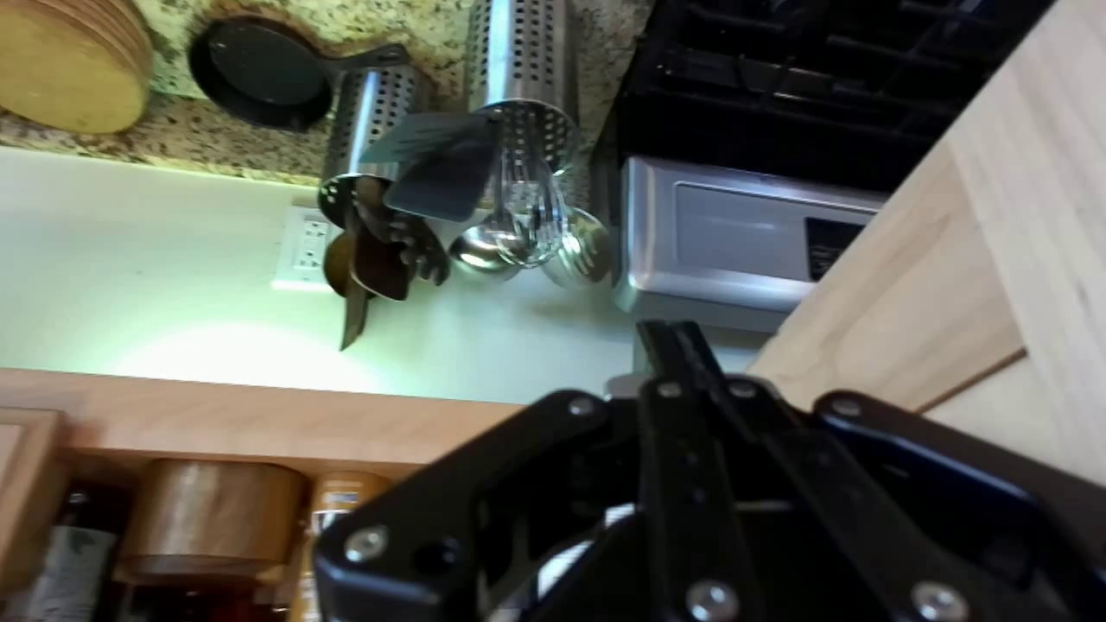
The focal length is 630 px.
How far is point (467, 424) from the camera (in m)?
0.393
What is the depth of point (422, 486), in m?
0.097
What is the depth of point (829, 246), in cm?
74.4
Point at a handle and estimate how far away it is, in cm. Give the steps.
Location: (390, 54)
Edges: (325, 69), (408, 53)
Apparent size = sqrt((408 - 325)^2 + (69 - 53)^2) = 85 px
Physical size ≈ 10.0 cm
Depth = focal length * physical size / apparent size = 630 * 10.0 / 85 = 74.1 cm
